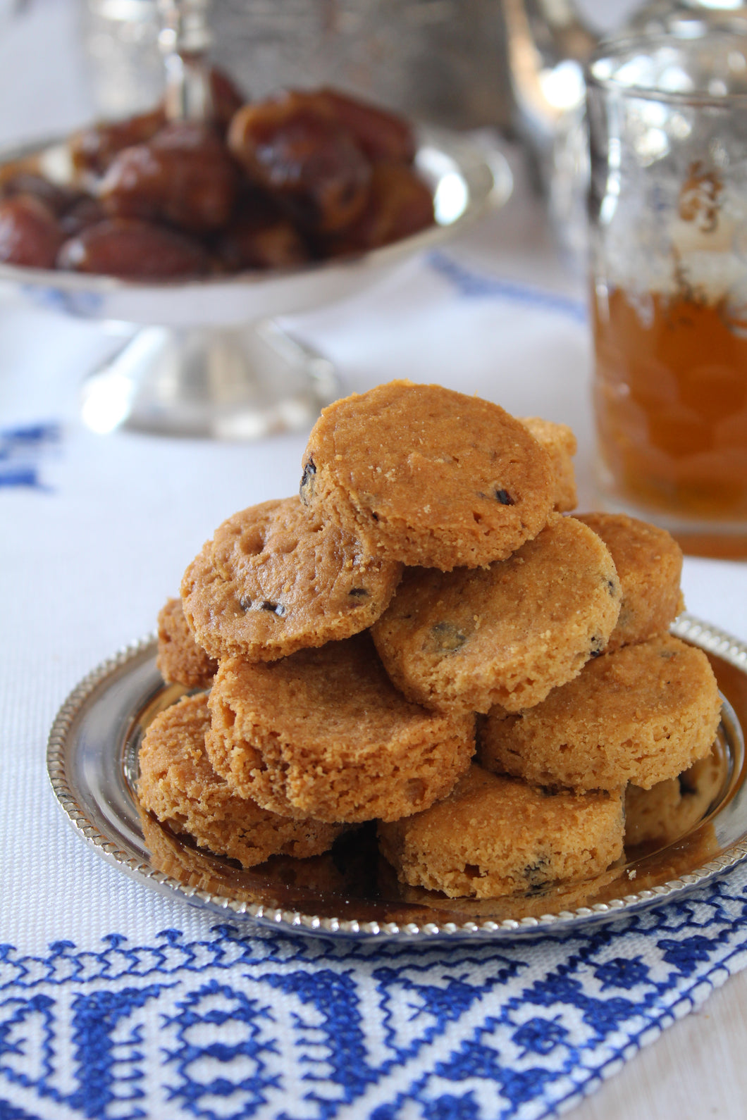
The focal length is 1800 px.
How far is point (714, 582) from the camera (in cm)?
44.1
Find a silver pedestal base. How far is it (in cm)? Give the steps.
Position in the image: (209, 383)
Edge pixels: (82, 392), (335, 379)
Size in pixels = sqrt((335 - 82)**2 + (392 - 379)**2) = 253 px
Actual size ~ 7.4 cm
Depth = focal length * actual size / size in pixels = 1800 * 7.4 / 253 = 52.6 cm
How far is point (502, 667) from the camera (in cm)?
33.4
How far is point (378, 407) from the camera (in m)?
0.35
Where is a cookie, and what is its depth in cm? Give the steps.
Position in the image: (332, 737)
Edge pixels: (211, 708), (466, 764)
Size in pixels = sqrt((466 - 211)**2 + (764 - 708)**2) = 261 px
Actual size ~ 4.9 cm
Depth = focal length * actual size / size in pixels = 1800 * 4.9 / 261 = 33.8 cm
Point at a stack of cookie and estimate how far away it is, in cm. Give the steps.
Position in the image: (426, 658)
Edge pixels: (165, 677), (703, 654)
Size in pixels = sqrt((703 - 165)**2 + (677 - 654)**2) = 538 px
Actual size ~ 10.3 cm
Depth = focal length * actual size / size in pixels = 1800 * 10.3 / 538 = 34.5 cm
